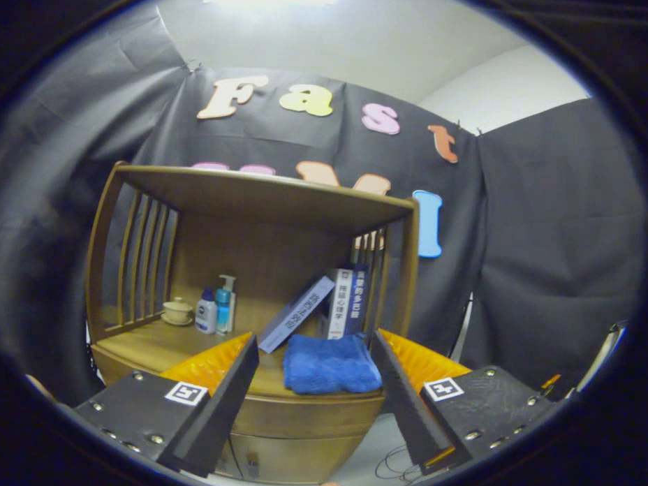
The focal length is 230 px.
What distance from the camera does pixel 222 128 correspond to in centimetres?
74.8

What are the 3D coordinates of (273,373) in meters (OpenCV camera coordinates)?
(-0.097, 0.292, 0.368)

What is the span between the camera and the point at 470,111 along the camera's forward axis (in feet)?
3.697

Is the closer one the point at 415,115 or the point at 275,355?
the point at 275,355

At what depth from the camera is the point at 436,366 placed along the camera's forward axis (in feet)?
0.286

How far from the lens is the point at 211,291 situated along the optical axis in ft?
1.766

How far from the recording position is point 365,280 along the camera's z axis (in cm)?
51.2

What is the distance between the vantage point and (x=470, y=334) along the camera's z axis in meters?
0.884

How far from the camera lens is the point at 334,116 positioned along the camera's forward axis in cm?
88.9

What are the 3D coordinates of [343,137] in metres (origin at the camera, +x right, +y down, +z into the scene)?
(0.085, -0.521, 0.883)

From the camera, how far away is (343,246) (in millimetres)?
721

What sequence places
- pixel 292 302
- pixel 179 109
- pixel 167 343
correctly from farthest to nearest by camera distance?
pixel 179 109 > pixel 292 302 > pixel 167 343

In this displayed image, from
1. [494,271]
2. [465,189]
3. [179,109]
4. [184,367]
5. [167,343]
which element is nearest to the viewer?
[184,367]

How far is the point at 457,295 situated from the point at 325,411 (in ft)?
2.901

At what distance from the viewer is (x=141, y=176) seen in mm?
325

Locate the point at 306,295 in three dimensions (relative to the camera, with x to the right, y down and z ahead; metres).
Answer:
(-0.041, 0.138, 0.516)

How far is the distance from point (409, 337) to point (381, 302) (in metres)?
0.556

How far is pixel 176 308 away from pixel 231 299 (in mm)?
164

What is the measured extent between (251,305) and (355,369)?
41.6cm

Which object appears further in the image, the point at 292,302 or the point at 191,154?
the point at 191,154

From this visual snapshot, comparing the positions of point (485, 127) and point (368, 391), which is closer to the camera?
point (368, 391)

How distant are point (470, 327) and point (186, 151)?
1.567m

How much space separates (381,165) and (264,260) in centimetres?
65.3
